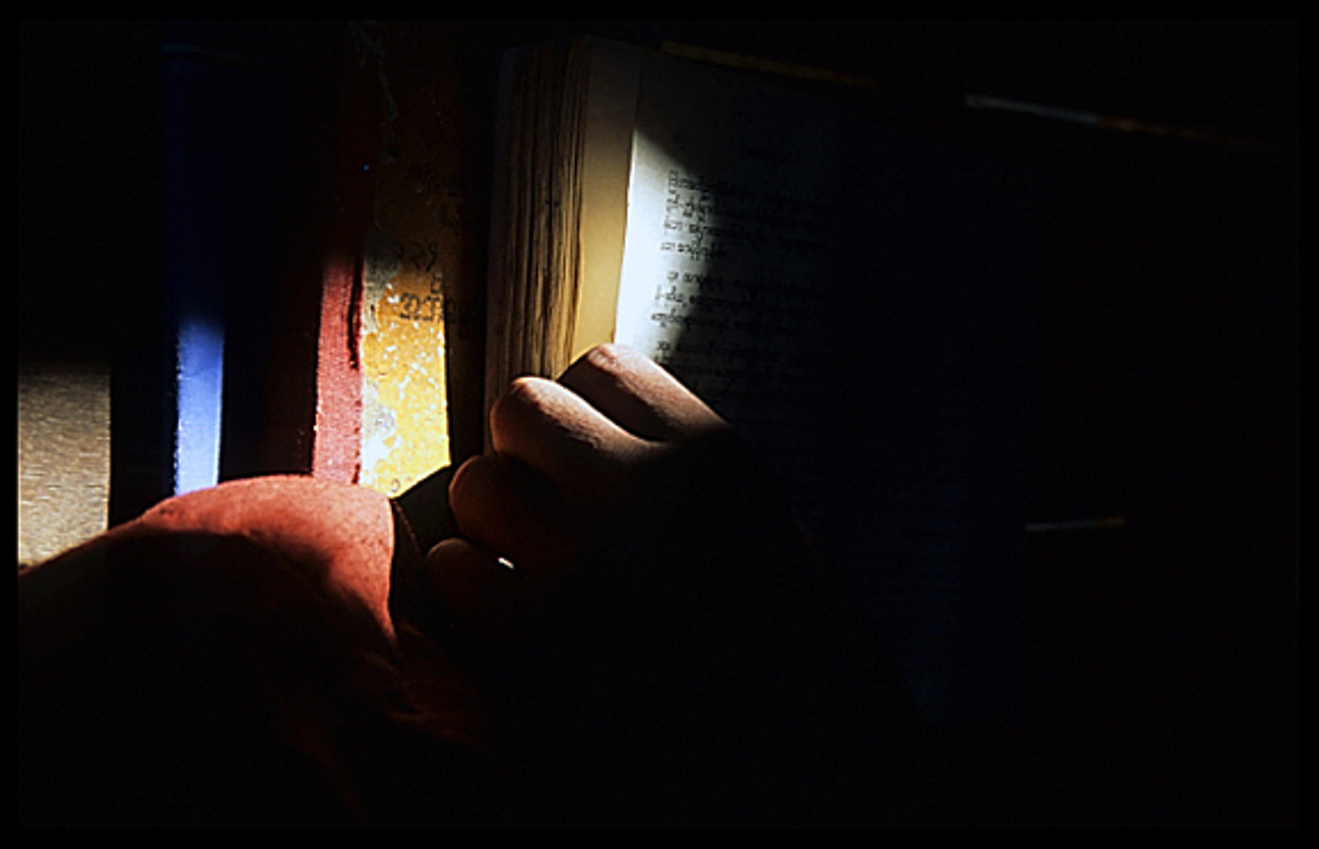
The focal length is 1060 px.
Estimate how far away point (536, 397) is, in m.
0.228
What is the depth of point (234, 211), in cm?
25.3
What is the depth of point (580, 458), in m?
0.216
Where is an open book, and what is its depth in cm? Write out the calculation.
Position in the image: (793, 314)
Endpoints: (541, 49), (1013, 685)
Size in pixels = √((1013 − 541)² + (685 − 49)²) = 792 px
True size ≈ 22.0 cm
Distance = focal length × true size ÷ size in pixels = 1060 × 22.0 ÷ 792 = 29.4 cm
